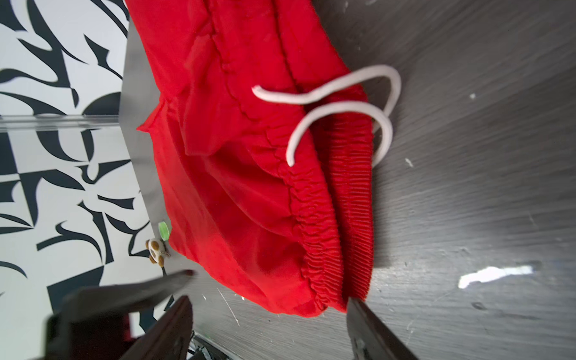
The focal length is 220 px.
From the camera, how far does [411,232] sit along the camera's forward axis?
150 mm

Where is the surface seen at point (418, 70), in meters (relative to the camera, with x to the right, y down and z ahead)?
(0.074, -0.059, 0.132)

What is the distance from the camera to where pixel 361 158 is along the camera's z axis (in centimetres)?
14.6

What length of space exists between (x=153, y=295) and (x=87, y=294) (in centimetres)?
4.3

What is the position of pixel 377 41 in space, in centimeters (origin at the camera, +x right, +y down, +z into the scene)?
(5.5, -8.1, 14.3)

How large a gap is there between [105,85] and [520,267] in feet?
2.942

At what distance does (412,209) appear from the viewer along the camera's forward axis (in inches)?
5.81

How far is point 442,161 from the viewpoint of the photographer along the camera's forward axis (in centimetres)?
13.2

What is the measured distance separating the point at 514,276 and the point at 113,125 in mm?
1033

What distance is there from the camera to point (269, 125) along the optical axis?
0.521ft

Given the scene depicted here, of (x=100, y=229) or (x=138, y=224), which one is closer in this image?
(x=100, y=229)

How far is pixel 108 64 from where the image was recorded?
0.559 m

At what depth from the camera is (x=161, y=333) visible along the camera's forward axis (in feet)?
0.220

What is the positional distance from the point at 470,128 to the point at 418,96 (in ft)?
0.101

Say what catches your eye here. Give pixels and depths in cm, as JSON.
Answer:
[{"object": "waistband", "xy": [351, 207], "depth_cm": 15.5}, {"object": "white drawstring", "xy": [307, 124], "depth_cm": 14.3}]

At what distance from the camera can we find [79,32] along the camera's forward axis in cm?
46.1

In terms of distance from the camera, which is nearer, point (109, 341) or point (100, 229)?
point (109, 341)

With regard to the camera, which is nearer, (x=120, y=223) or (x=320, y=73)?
(x=320, y=73)
